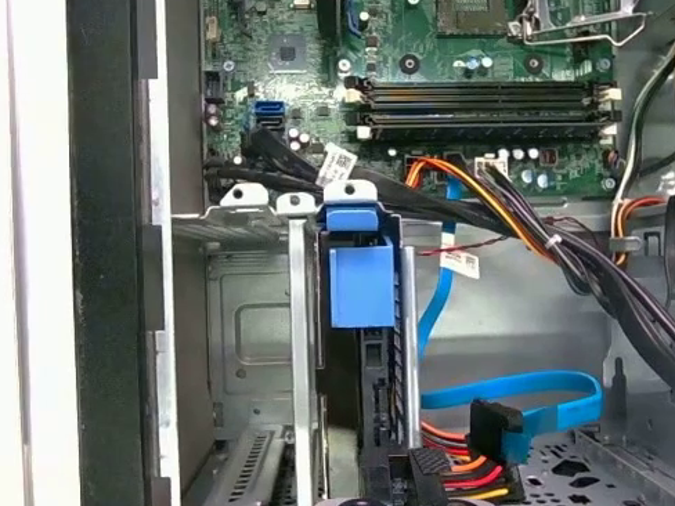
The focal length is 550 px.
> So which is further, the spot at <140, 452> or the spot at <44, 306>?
The spot at <44, 306>
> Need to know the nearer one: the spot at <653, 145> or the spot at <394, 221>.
The spot at <394, 221>
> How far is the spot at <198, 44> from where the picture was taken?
315 mm
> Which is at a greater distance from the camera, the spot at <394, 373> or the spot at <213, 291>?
The spot at <213, 291>
